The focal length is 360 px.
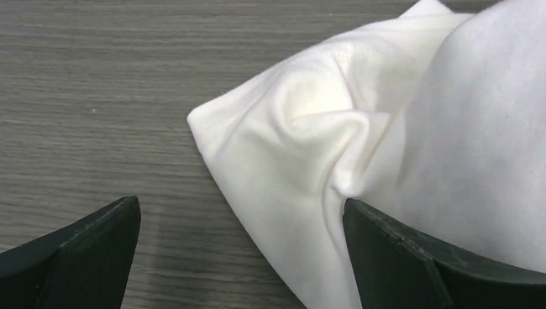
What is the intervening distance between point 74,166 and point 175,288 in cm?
8.2

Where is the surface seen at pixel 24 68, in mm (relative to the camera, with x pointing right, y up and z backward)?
(-145, 50, -201)

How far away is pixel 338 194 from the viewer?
0.151m

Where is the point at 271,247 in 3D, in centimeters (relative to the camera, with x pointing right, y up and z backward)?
(-0.1, -4.0, -15.6)

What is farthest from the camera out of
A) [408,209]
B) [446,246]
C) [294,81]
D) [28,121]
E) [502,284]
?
[28,121]

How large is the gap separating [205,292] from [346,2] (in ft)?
0.557

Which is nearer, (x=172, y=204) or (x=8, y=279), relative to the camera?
(x=8, y=279)

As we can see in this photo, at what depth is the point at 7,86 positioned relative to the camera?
197mm

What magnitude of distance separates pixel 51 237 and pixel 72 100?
0.120m

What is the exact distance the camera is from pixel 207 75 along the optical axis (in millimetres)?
195

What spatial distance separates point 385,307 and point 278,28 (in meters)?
0.152

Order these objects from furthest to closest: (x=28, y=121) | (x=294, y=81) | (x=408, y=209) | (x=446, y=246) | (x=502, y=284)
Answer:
(x=28, y=121)
(x=294, y=81)
(x=408, y=209)
(x=446, y=246)
(x=502, y=284)

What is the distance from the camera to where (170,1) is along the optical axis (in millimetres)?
213

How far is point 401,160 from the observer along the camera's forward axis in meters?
0.140

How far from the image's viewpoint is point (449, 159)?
0.120m

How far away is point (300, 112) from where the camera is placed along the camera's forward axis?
160 mm

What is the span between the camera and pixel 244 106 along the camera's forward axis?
0.568 feet

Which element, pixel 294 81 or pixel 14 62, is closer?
pixel 294 81

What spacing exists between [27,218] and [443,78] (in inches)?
7.56

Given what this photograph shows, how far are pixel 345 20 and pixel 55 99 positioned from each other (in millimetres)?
166

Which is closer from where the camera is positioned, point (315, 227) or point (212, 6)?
point (315, 227)

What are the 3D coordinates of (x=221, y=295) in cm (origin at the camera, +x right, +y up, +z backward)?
(-2.3, -6.2, -15.5)

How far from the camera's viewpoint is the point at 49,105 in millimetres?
192
